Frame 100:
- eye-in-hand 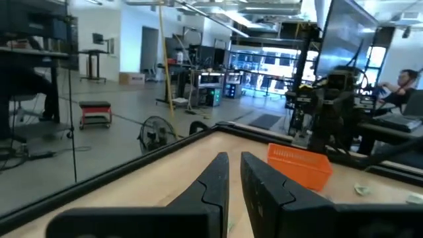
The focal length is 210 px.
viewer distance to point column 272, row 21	16 ft
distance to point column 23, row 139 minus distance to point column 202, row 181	7 ft
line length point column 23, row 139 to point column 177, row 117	7 ft
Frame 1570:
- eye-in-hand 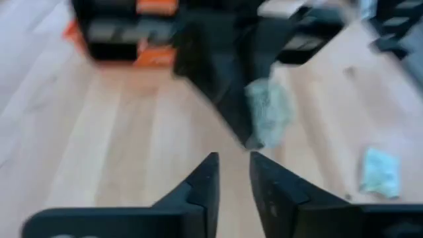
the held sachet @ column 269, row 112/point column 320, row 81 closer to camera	the held sachet @ column 269, row 112
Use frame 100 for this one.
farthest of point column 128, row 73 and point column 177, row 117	point column 128, row 73
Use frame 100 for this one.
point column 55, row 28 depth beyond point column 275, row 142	5 ft
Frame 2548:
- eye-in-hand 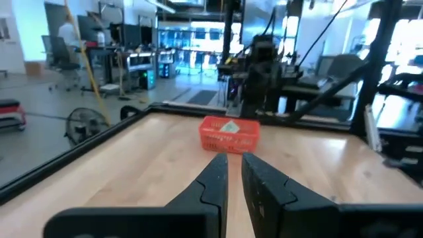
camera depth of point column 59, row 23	15 ft
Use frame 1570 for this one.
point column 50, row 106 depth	1 ft
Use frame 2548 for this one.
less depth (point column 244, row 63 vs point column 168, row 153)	point column 168, row 153
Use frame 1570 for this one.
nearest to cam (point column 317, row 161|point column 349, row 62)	point column 317, row 161
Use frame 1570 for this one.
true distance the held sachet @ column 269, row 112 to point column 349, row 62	1 ft
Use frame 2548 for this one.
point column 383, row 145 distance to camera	2 ft
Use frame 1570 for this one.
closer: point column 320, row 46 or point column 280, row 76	point column 320, row 46
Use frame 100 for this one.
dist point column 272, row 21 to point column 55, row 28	14 ft
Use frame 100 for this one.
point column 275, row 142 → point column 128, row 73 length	19 ft
